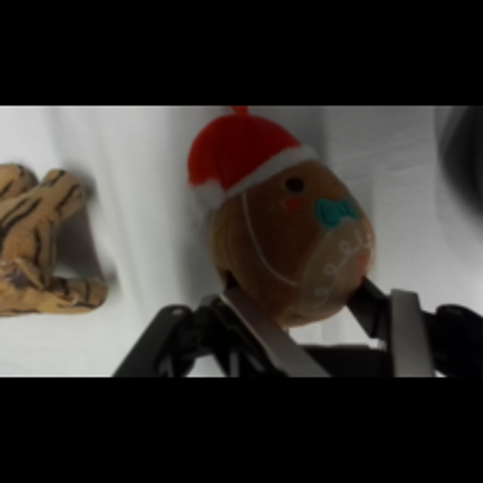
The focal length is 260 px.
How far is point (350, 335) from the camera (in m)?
0.217
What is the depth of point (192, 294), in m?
0.205
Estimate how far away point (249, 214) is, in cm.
11.9
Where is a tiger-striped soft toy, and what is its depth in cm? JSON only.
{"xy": [31, 214], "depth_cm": 13.9}
